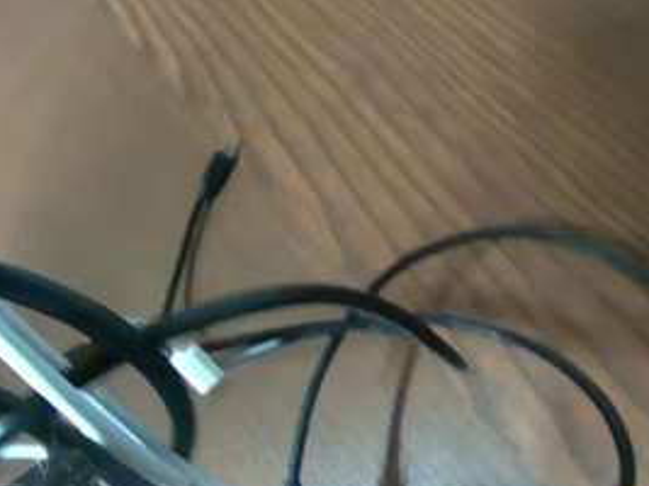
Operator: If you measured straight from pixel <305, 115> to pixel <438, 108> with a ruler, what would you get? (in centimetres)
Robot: They're about 7.5 centimetres apart.
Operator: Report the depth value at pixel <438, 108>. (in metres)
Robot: About 0.353 metres.
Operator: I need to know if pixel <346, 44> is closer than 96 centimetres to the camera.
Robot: Yes.
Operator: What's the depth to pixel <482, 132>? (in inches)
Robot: Around 13.2 inches.
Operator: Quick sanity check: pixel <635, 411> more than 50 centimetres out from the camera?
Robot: No.
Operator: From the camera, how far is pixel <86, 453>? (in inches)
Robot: 4.9 inches or so.
